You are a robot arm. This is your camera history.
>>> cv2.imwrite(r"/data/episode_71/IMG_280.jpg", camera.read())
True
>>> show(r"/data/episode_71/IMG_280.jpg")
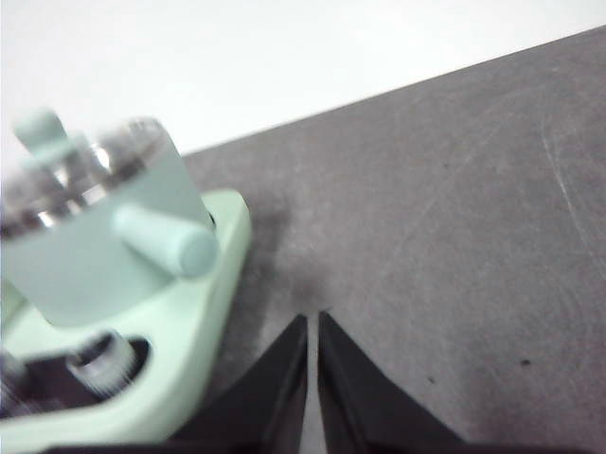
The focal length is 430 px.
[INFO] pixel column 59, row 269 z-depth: 28.2 centimetres
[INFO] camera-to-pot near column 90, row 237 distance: 27.7 centimetres
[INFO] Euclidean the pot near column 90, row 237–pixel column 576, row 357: 29.7 centimetres
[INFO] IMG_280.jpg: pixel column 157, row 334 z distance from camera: 27.7 centimetres
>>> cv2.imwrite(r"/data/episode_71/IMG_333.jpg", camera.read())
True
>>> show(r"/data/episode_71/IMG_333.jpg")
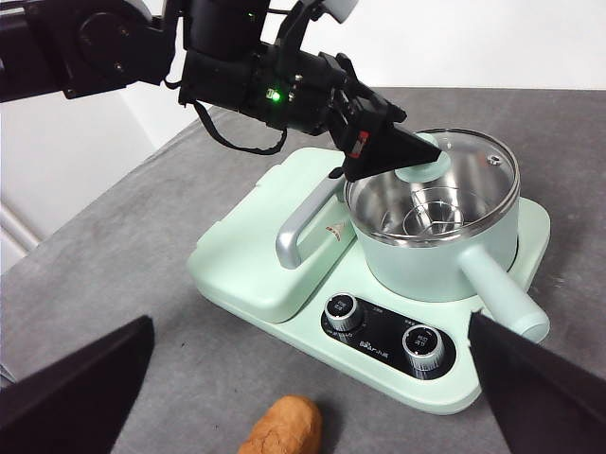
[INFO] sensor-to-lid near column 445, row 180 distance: 40.0 centimetres
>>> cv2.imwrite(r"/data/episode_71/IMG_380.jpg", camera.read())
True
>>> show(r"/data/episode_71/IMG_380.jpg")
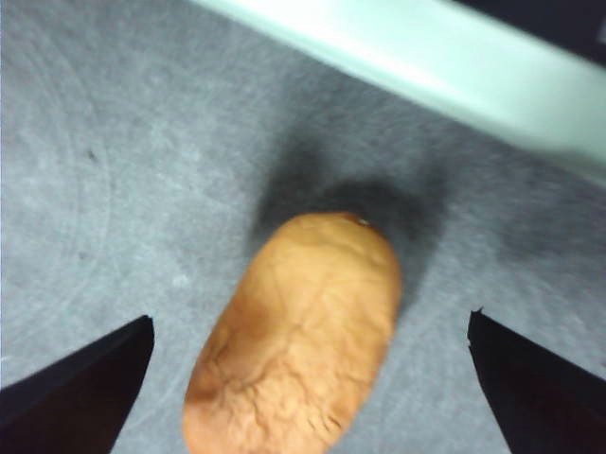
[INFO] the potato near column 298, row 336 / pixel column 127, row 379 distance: 4.4 centimetres
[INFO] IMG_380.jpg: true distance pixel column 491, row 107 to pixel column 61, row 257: 16.3 centimetres
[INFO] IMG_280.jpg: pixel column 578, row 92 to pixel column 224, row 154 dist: 49.2 centimetres
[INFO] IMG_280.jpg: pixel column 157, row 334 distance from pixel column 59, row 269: 7.9 centimetres
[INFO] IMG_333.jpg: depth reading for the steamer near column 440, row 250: 35.4 centimetres
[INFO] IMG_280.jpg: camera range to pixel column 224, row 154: 69.7 centimetres
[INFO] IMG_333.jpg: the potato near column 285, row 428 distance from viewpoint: 37.4 centimetres
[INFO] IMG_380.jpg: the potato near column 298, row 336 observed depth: 11.4 centimetres
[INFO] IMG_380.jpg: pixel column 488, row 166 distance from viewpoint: 14.3 centimetres
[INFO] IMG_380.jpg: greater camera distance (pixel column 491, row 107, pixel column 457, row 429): Pixel column 457, row 429
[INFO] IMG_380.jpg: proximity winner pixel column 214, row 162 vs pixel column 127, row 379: Pixel column 127, row 379
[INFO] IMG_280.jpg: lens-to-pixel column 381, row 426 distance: 7.0 centimetres
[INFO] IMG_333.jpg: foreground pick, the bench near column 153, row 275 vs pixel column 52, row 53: Pixel column 52, row 53
